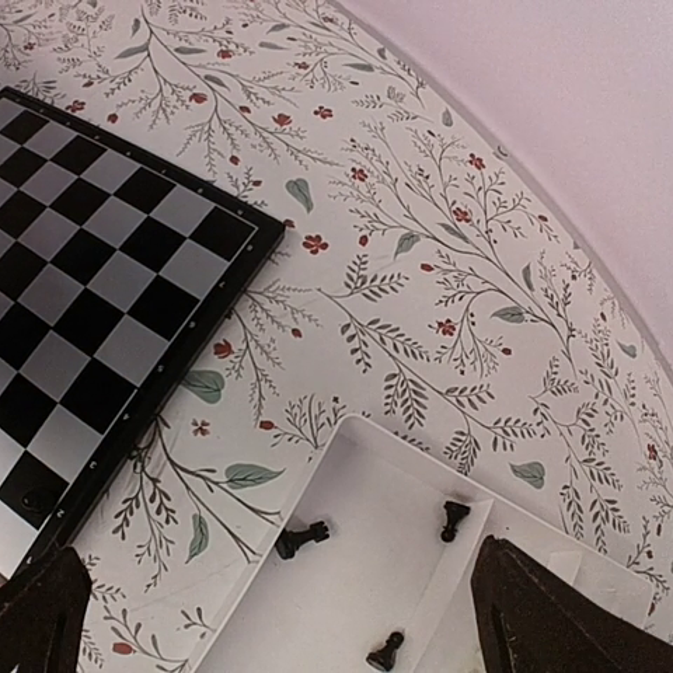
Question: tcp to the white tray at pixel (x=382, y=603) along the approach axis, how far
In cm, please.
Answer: Around 8.6 cm

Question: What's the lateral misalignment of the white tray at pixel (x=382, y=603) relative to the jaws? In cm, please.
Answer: 6.1 cm right

